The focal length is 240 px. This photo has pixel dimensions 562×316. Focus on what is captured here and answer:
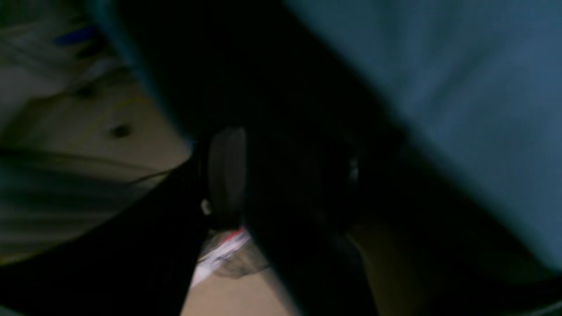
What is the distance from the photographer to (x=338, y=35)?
295mm

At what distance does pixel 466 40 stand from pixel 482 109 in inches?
3.21

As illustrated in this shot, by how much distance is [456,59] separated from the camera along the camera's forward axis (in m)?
0.262

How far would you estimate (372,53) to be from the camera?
282 millimetres

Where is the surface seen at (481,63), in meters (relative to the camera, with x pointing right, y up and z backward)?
(0.215, 0.102, -0.256)

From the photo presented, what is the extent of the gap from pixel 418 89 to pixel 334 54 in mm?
102

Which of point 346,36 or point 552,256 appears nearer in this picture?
point 552,256

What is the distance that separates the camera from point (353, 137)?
263 mm

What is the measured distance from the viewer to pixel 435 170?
0.797 feet

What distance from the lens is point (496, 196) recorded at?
228 mm

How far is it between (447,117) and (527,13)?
0.149m

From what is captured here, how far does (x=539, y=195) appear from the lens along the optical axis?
222mm

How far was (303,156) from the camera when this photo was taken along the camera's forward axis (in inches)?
10.51

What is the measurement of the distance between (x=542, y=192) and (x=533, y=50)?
0.149 m

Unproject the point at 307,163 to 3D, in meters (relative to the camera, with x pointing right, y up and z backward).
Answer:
(0.029, -0.005, -0.265)

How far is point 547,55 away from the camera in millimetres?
243

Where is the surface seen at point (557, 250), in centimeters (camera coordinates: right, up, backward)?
(24.8, -8.3, -21.1)

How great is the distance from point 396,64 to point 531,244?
217mm

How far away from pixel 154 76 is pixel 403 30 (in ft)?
1.064
